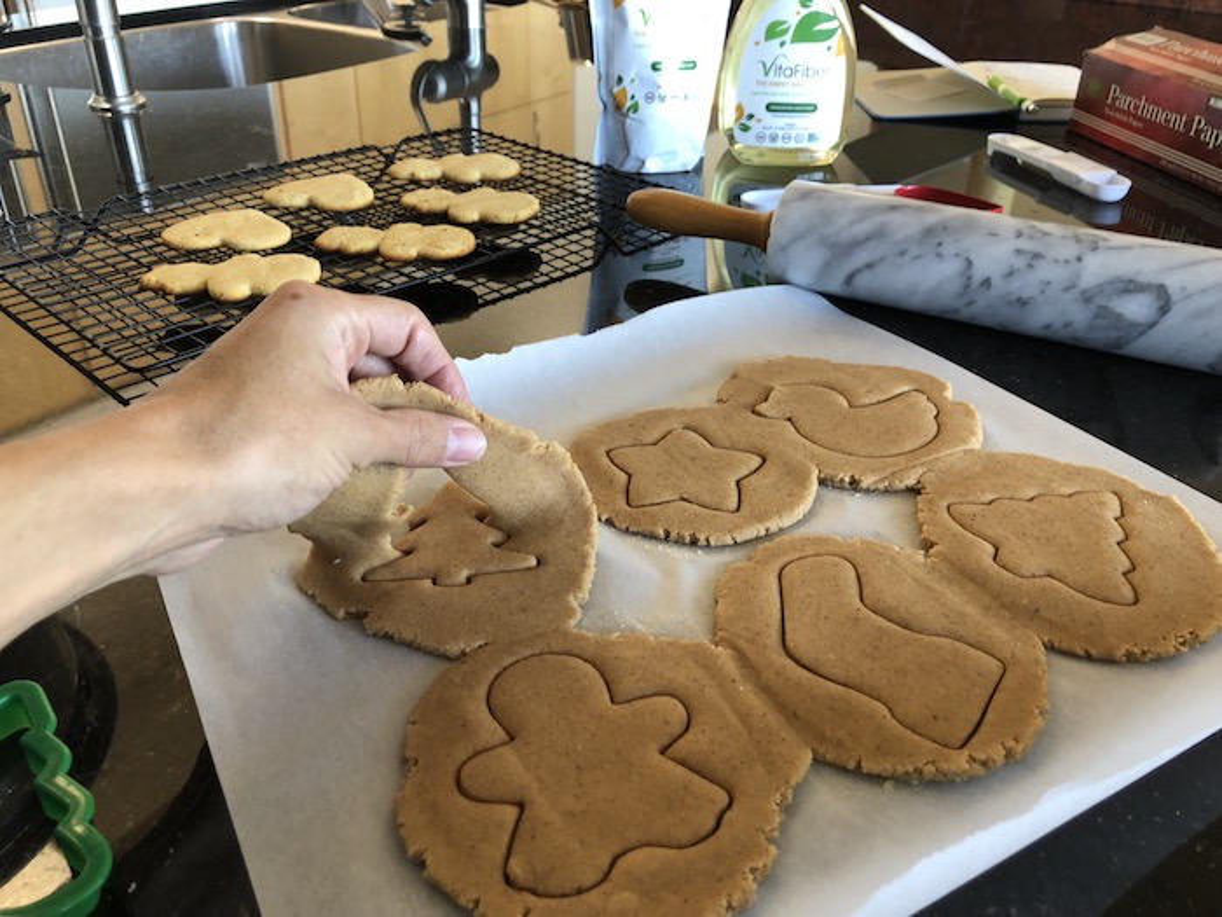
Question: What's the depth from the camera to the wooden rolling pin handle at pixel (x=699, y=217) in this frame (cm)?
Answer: approximately 93.8 centimetres

